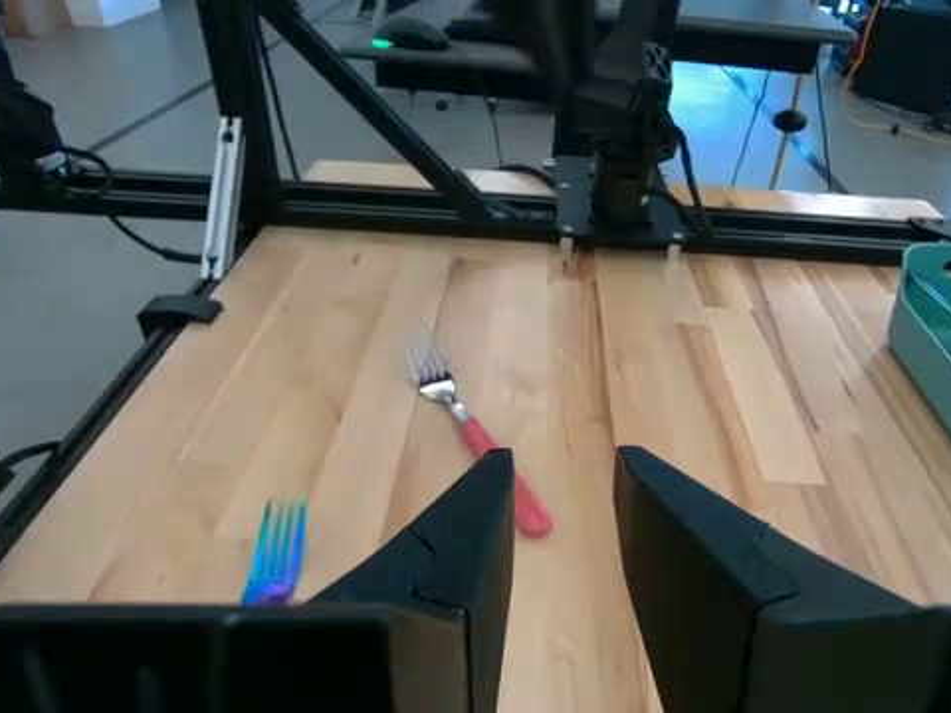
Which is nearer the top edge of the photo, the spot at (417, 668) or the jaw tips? the jaw tips
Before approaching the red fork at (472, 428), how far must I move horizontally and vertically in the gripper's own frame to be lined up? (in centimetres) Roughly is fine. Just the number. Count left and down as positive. +4, +14
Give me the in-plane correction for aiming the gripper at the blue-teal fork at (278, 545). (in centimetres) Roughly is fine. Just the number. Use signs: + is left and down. +14, +16
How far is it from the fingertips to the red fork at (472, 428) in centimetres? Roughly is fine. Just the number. 32
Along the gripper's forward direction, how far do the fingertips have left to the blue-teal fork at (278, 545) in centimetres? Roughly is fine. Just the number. 19
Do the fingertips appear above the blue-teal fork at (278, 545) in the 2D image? yes
